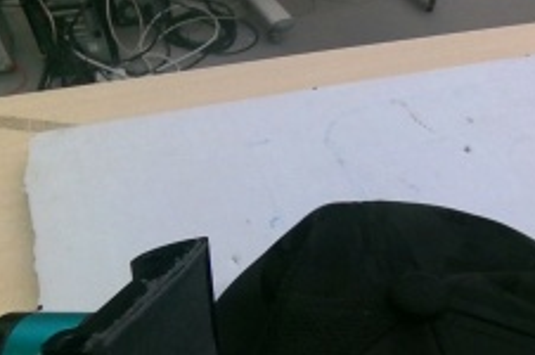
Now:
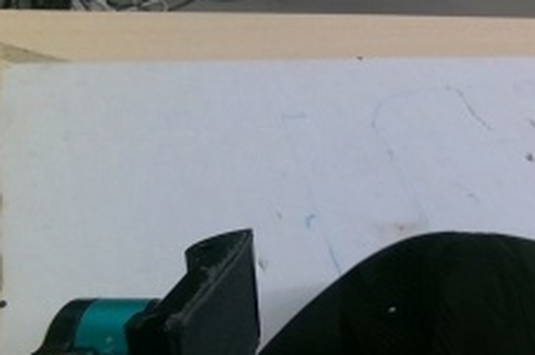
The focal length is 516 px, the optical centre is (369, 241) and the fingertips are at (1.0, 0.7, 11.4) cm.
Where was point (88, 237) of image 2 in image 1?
[101, 253]
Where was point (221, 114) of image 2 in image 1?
[200, 149]
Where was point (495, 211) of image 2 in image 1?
[433, 197]
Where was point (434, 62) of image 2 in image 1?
[379, 82]
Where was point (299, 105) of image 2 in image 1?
[264, 133]
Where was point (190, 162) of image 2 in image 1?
[176, 188]
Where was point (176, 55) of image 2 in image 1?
[165, 109]
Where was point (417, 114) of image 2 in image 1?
[365, 127]
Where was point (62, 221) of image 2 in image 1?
[80, 243]
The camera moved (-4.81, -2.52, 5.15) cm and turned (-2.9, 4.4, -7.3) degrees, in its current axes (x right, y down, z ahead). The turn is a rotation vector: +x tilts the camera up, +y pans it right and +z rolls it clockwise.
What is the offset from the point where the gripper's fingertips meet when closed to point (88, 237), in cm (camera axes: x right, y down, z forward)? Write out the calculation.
Same point in image 1: (101, 253)
Lens distortion: small
Corrected for the turn = (101, 253) rotated by (2.9, -4.4, 7.3) degrees = (50, 189)
Shift in y = 189 - 237 = -48 px
Pixels from centre = 189 - 241 = -52 px
Depth = (focal length · move down - pixels from centre · move ahead) / shift = (516 · (-2.52) - (-52) · 5.15) / (-48) = (-1300.32 - (-267.8)) / (-48) = -1032.52 / (-48) = 21.5 cm
Right of the camera = (x - centre x) · depth / focal length = (88 - 369) · 21.5 / 516 = -11.7 cm
Down from the camera = (y - centre y) · depth / focal length = (237 - 241) · 21.5 / 516 = -0.2 cm
From the fingertips = (right, down, depth) - fingertips = (-11.7, -0.2, 21.5) - (1.0, 0.7, 11.4) = (-12.7, -0.9, 10.1) cm
Would the fingertips close on that exact spot? no
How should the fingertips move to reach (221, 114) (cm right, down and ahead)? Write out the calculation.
Same point in image 1: (200, 149)
Lens distortion: small
Corrected for the turn = (200, 149) rotated by (2.9, -4.4, 7.3) degrees = (168, 95)
Shift in x = 168 - 221 = -53 px
Pixels from centre = 168 - 369 = -201 px
Depth = (focal length · move right - pixels from centre · move ahead) / shift = (516 · (-4.81) - (-201) · 5.15) / (-53) = (-2481.96 - (-1035.15)) / (-53) = -1446.81 / (-53) = 27.3 cm
Right of the camera = (x - centre x) · depth / focal length = (221 - 369) · 27.3 / 516 = -7.8 cm
Down from the camera = (y - centre y) · depth / focal length = (114 - 241) · 27.3 / 516 = -6.7 cm
From the fingertips = (right, down, depth) - fingertips = (-7.8, -6.7, 27.3) - (1.0, 0.7, 11.4) = (-8.8, -7.4, 15.9) cm
Would the fingertips close on that exact spot? no
